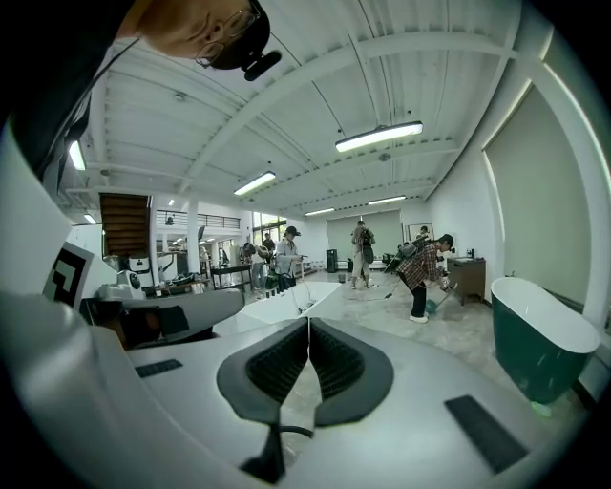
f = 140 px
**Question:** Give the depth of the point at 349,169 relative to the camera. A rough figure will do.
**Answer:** 9 ft

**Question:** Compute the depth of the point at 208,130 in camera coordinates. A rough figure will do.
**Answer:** 5 ft

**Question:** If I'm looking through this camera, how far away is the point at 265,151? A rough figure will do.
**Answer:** 7 ft

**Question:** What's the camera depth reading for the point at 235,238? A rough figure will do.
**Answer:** 20 ft

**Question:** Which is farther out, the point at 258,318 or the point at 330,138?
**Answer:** The point at 330,138

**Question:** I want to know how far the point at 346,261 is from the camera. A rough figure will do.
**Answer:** 20 ft

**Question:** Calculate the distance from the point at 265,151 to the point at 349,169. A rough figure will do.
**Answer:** 5 ft

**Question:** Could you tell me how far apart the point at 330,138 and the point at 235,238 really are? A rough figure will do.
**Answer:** 18 ft

